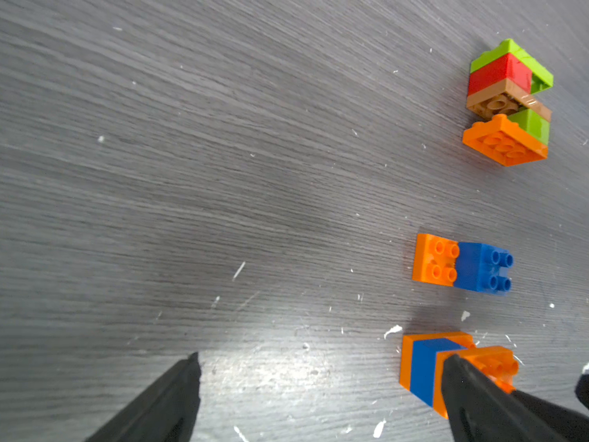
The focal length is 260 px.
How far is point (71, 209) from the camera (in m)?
0.108
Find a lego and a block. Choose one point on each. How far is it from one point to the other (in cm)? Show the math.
Lego: pixel (483, 261), depth ≈ 18.1 cm
Block: pixel (436, 252), depth ≈ 18.1 cm
Difference across the image ≈ 3.3 cm
Depth difference = 18.1 − 18.1 = 0.0 cm
Straight-line distance = √(difference across the image² + depth difference²) = √(3.3² + 0.0²) = 3.3 cm
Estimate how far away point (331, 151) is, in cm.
16.2
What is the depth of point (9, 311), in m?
0.100
